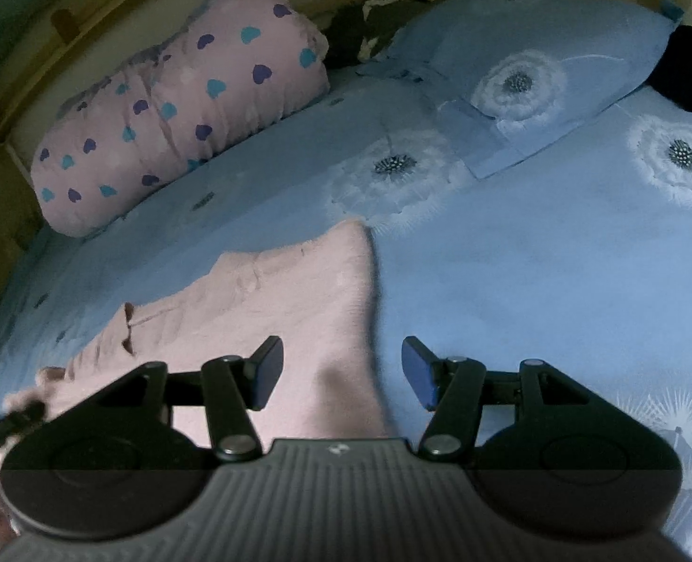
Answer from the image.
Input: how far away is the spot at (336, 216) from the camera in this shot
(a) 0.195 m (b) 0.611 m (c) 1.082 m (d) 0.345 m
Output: d
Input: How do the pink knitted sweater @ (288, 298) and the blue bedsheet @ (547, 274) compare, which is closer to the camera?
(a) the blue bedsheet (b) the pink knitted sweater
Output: a
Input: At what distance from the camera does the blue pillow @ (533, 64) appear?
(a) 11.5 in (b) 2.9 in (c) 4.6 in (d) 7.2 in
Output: a
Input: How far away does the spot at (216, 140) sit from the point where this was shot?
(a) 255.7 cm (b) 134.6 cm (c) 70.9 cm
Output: c
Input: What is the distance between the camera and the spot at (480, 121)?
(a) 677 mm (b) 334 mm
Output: b
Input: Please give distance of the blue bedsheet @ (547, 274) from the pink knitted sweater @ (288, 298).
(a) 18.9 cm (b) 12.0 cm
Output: a
